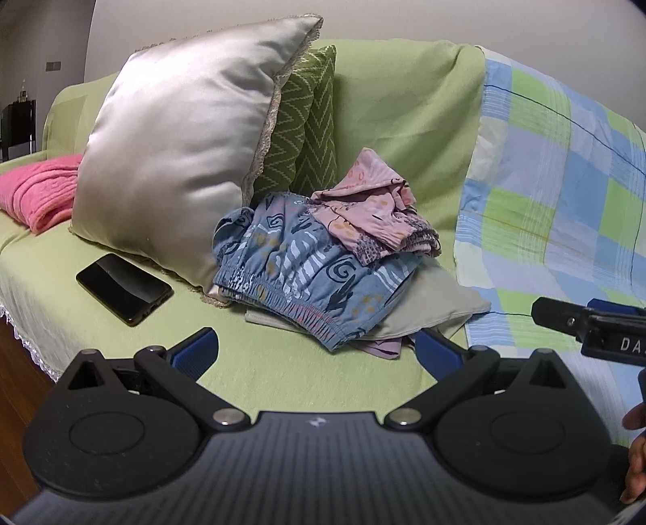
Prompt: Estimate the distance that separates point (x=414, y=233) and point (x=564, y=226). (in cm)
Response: 46.9cm or so.

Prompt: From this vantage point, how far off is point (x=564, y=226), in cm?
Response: Depth: 51.6cm.

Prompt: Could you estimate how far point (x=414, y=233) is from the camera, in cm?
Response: Somewhere near 34.4cm.

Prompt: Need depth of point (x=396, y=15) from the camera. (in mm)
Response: That's 682mm.

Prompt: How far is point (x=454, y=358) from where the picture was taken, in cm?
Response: Point (x=454, y=358) sits about 10.1cm away.

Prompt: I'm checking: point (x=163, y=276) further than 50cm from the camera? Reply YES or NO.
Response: NO

